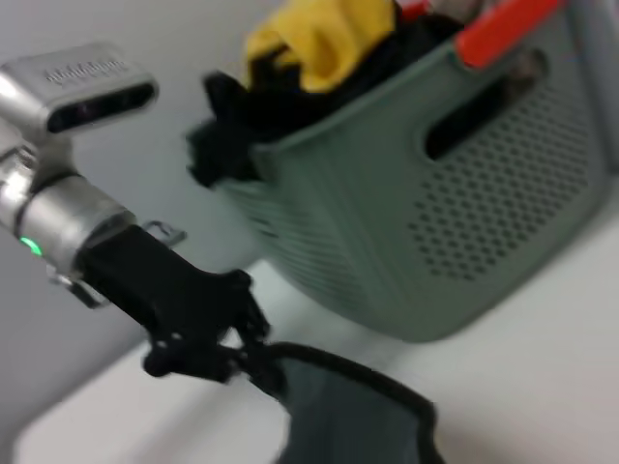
Question: Say which is more distant from the camera: the yellow cloth at (319, 40) or the surface at (230, 236).
Answer: The surface at (230, 236) is the farther one.

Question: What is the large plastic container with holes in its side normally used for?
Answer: Holding laundry or household items

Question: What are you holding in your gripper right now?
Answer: Nothing that I can see

Question: closer one? the surface at (580, 372) / the surface at (467, 337)
Answer: I'd say the surface at (580, 372).

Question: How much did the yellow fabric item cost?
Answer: I can't tell the price of the yellow fabric from a photo.

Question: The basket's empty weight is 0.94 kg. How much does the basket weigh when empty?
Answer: 0.94 kg

Question: distance from camera to the surface at (423, 268), in meters?
Answer: The surface at (423, 268) sits about 0.525 metres away.

Question: If I'm looking through this camera, how far away is the box at (435, 223), in meters?
Answer: About 0.520 metres from the camera.

